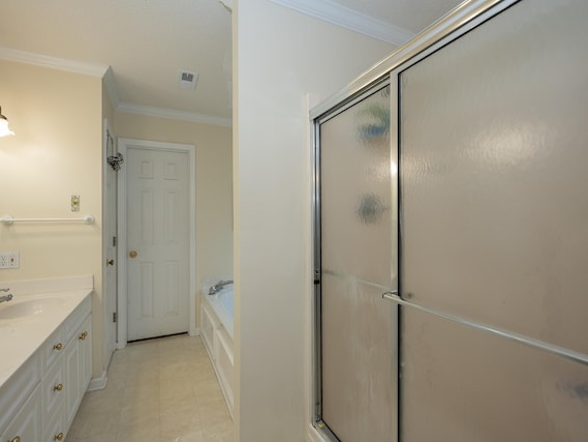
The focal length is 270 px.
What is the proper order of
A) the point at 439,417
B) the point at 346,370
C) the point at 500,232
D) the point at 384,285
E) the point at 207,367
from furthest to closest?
the point at 207,367, the point at 346,370, the point at 384,285, the point at 439,417, the point at 500,232

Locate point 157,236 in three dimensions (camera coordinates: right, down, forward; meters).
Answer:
(-1.53, 0.17, 2.96)

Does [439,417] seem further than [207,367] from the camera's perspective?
No

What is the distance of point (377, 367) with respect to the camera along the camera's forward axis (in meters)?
1.11

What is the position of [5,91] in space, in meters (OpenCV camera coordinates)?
(-2.05, -0.92, 1.86)

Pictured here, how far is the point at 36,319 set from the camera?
1.41 metres

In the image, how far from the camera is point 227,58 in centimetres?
203

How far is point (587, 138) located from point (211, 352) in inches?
109

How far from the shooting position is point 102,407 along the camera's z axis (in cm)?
190

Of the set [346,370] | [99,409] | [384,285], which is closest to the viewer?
[384,285]

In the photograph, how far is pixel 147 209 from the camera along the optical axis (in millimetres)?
2915

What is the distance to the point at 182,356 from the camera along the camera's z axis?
2.60 m

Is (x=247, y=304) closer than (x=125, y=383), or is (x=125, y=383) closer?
(x=247, y=304)

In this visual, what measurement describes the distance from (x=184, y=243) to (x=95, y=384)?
1.46 meters

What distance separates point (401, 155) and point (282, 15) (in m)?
1.09

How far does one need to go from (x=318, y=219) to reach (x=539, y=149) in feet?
3.23

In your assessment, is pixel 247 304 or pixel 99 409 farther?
pixel 99 409

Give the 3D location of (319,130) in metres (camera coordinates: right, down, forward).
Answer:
(0.14, -0.50, 1.48)

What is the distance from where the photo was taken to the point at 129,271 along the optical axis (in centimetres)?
283

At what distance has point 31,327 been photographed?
1.30 m

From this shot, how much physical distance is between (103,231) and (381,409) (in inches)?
91.0

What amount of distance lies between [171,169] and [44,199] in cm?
122

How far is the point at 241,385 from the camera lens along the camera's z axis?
133 centimetres
